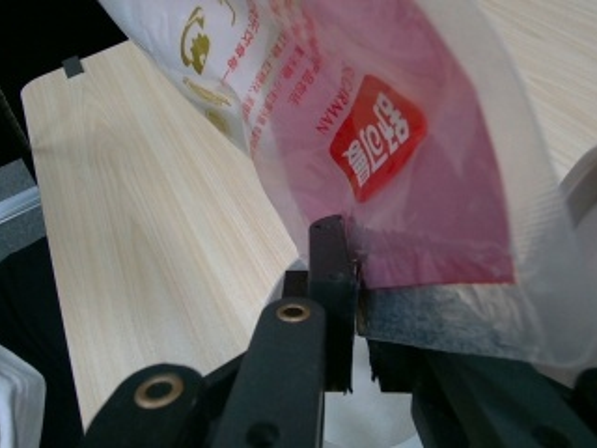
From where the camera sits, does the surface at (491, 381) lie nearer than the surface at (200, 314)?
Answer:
yes
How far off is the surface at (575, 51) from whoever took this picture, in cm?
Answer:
36.2 cm
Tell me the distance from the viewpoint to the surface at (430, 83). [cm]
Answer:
6.6 cm
